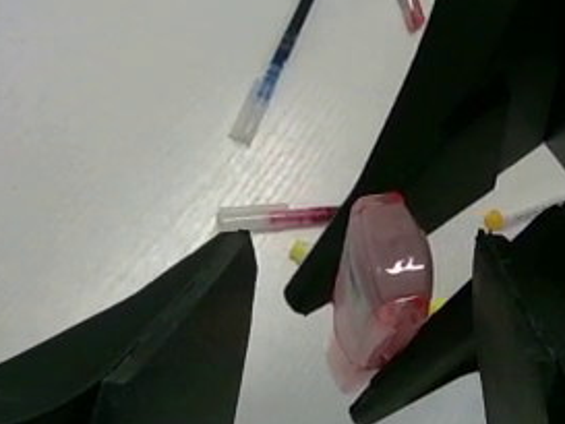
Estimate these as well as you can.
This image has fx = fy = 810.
Say which is nearer to the lens: the surface at (x=402, y=379) or the surface at (x=392, y=315). -> surface at (x=392, y=315)
What's the depth of the surface at (x=464, y=255) in this frame in cm? -> 52.4
depth of the surface at (x=263, y=367)
Measure in cm. -> 47.5
Which sits in front relative to the camera, the surface at (x=1, y=317) or the surface at (x=385, y=63)? -> surface at (x=1, y=317)
